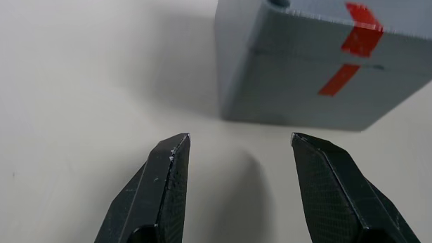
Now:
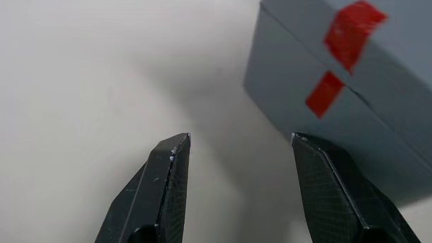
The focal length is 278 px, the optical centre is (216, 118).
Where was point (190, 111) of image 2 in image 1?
[161, 75]
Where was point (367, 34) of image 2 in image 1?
moved
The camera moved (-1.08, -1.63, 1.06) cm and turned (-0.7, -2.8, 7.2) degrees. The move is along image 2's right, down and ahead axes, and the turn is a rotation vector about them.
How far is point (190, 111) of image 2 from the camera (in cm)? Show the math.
Same point in image 1: (161, 75)
Lens distortion: small
Corrected for the turn = (161, 75) rotated by (0.7, 2.8, -7.2) degrees = (170, 78)
Disparity in y = 78 - 111 = -33 px
Pixels from centre = 78 - 118 = -40 px
Depth = (focal length * move down - pixels from centre * move ahead) / disparity = (278 * (-1.63) - (-40) * 1.06) / (-33) = (-453.14 - (-42.4)) / (-33) = -410.74 / (-33) = 12.4 cm
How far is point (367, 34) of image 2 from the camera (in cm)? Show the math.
Same point in image 1: it moved, so can't triangulate
Depth by eye ≈ 6.4 cm
